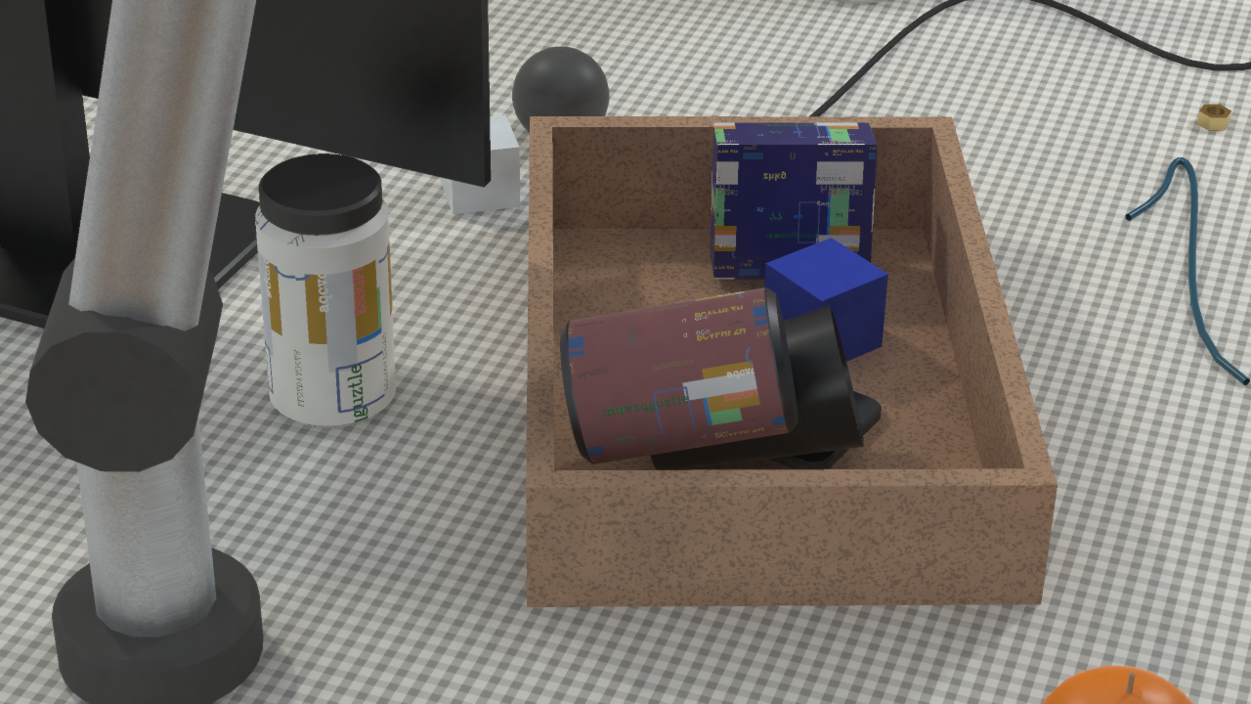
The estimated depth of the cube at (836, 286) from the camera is 4.6 ft.
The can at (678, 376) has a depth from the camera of 4.0 ft.
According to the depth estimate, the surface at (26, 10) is 4.6 ft from the camera.
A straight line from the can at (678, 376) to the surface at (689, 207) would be 1.1 ft long.
